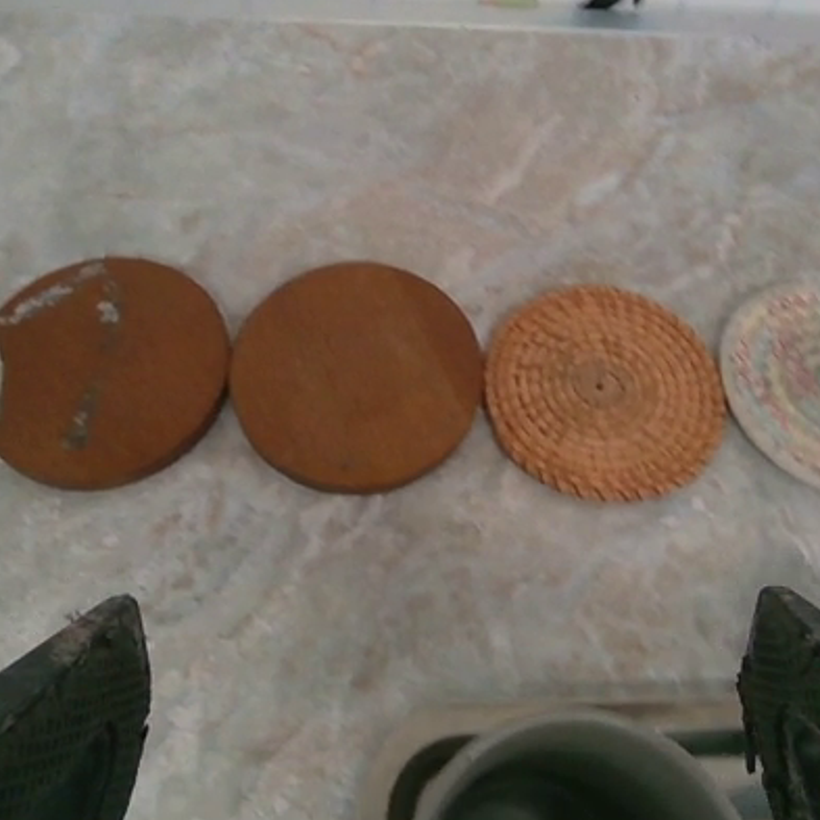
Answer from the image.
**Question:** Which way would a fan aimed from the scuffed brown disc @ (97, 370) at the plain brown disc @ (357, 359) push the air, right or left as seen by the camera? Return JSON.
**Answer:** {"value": "right"}

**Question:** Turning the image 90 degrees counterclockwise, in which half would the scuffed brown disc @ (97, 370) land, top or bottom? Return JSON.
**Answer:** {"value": "bottom"}

